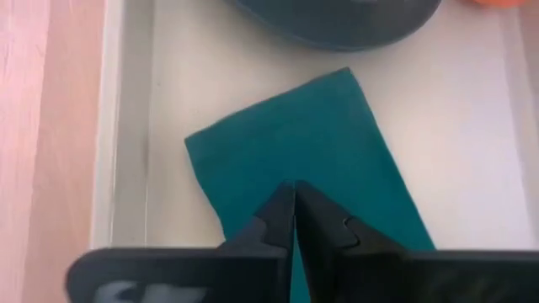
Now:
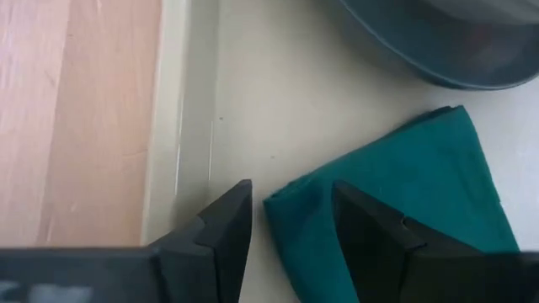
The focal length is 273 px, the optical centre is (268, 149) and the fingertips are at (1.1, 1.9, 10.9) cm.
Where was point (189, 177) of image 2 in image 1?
[130, 128]
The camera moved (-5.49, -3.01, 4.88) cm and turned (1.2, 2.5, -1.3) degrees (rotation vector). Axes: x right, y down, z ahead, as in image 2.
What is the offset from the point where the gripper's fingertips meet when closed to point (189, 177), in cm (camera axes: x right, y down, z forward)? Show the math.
Match in image 1: (130, 128)
Lens distortion: small
With the camera's turn undone = (130, 128) rotated by (-1.2, -2.5, 1.3) degrees = (115, 130)
Shift in x = 115 - 189 = -74 px
Pixels from centre = 115 - 268 = -153 px
Depth = (focal length * move right - pixels from centre * move ahead) / shift = (273 * (-5.49) - (-153) * 4.88) / (-74) = (-1498.77 - (-746.64)) / (-74) = -752.13 / (-74) = 10.2 cm
Right of the camera = (x - centre x) * depth / focal length = (189 - 268) * 10.2 / 273 = -3.0 cm
Down from the camera = (y - centre y) * depth / focal length = (177 - 149) * 10.2 / 273 = 1.0 cm
Offset = (right, down, depth) - fingertips = (-3.0, 1.0, 10.2) - (1.1, 1.9, 10.9) = (-4.1, -0.9, -0.7) cm
Would the fingertips close on that exact spot? maybe
